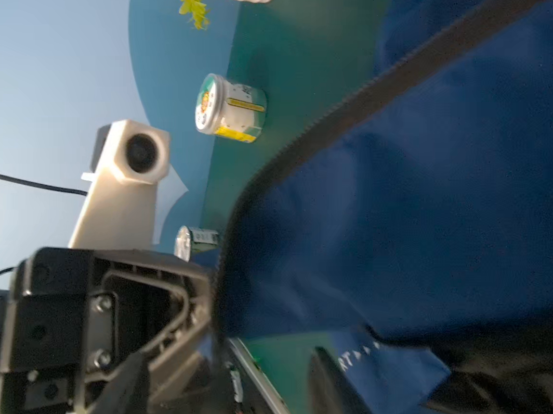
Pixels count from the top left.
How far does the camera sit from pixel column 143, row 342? Looks like 133mm.
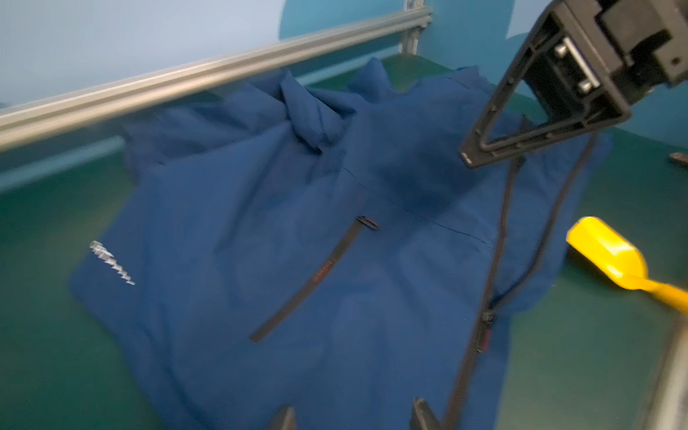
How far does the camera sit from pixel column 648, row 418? Looks like 224mm.
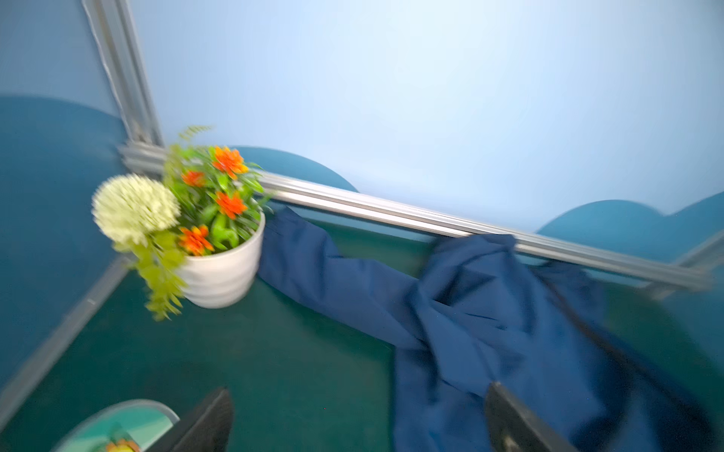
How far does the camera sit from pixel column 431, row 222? Looks like 492mm.
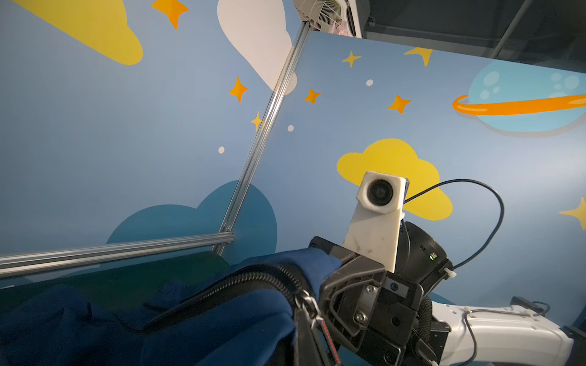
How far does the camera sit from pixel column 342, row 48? Looks like 709mm.
